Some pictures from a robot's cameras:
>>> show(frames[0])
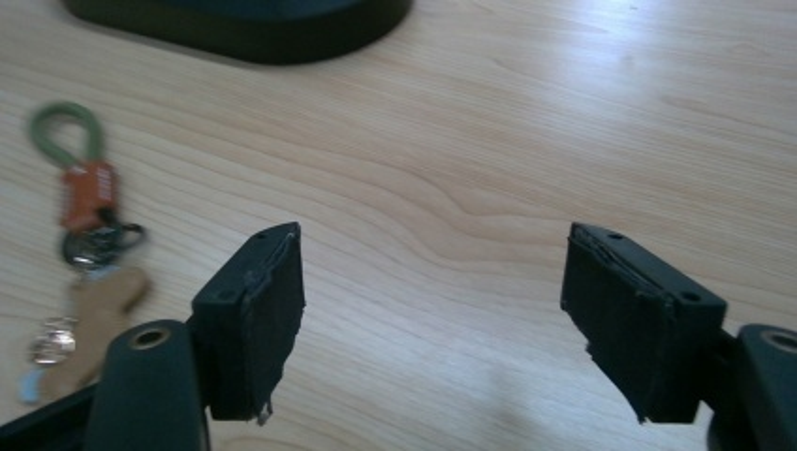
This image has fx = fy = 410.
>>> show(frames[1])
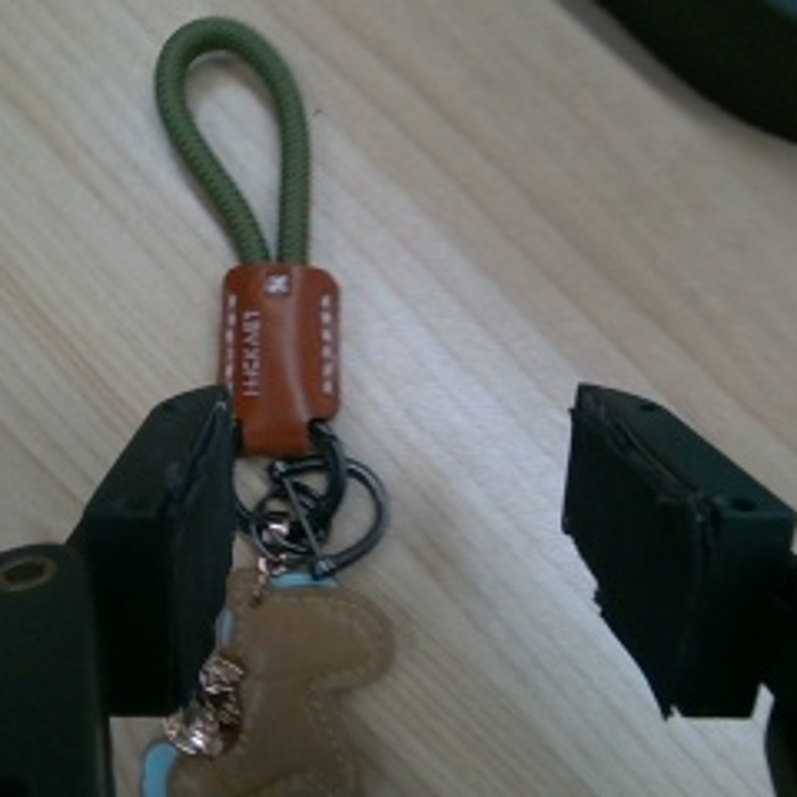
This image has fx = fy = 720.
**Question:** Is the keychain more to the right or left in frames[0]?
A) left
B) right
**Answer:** A

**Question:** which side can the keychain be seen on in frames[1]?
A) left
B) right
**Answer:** A

